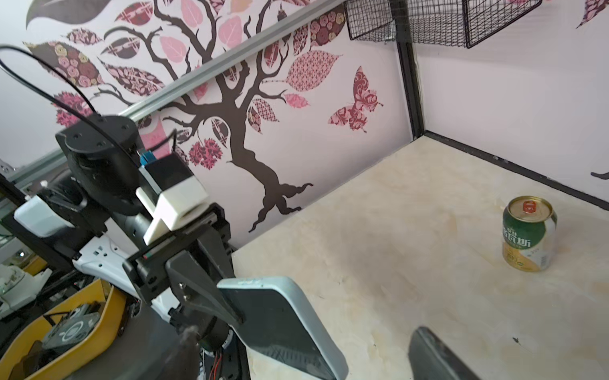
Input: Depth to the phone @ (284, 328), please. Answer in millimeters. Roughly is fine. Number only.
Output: 178
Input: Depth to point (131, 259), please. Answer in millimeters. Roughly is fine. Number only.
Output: 237
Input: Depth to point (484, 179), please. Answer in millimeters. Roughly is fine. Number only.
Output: 642
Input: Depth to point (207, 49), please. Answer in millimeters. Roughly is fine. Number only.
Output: 640
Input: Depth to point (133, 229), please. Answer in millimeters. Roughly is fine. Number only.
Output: 276
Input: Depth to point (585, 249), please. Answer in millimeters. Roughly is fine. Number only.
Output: 451
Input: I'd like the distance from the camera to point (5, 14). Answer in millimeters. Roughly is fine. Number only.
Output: 508
